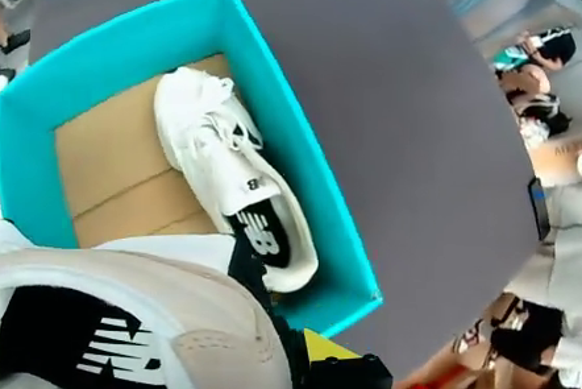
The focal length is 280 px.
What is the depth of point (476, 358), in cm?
132.0
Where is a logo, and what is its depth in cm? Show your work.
Location: (264, 243)
Endpoints: (248, 213), (269, 255)
Size in pixels = sqrt((269 - 248)^2 + (255 - 213)^2) = 47 px
Real size: about 5.0 cm
Depth = focal length * real size / size in pixels = 280 * 5.0 / 47 = 29.8 cm
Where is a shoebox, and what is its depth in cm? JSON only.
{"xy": [86, 178], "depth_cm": 30.2}
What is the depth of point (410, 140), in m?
0.406
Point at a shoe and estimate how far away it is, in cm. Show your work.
Location: (211, 139)
Endpoints: (199, 200), (267, 162)
Size in pixels = sqrt((267 - 199)^2 + (200 - 162)^2) = 78 px
Real size: about 7.3 cm
Depth = focal length * real size / size in pixels = 280 * 7.3 / 78 = 26.2 cm
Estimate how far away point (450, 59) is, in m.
0.449
